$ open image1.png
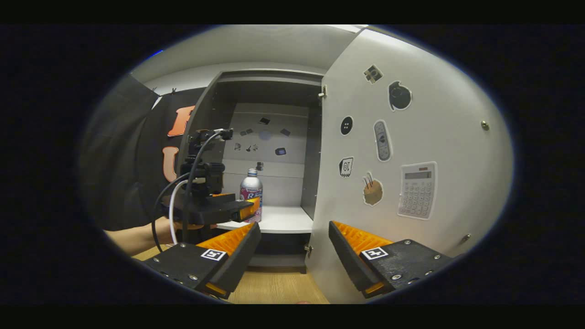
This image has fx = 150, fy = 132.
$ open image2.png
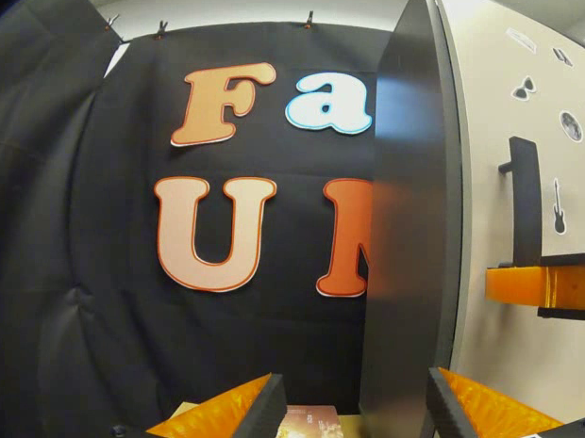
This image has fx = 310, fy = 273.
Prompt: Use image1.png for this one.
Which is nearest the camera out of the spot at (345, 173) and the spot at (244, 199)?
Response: the spot at (345, 173)

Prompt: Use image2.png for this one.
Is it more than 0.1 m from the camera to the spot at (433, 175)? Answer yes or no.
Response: yes

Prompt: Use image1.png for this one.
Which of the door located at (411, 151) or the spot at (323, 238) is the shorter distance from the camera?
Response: the door located at (411, 151)

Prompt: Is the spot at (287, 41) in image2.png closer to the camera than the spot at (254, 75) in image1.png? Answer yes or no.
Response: no

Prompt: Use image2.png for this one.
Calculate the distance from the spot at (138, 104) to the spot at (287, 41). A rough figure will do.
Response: 0.51 m

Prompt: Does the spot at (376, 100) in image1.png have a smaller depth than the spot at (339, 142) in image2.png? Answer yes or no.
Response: yes

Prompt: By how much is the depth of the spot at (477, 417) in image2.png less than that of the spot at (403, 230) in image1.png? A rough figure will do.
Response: 0.03 m

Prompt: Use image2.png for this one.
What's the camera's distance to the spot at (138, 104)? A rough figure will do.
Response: 0.77 m

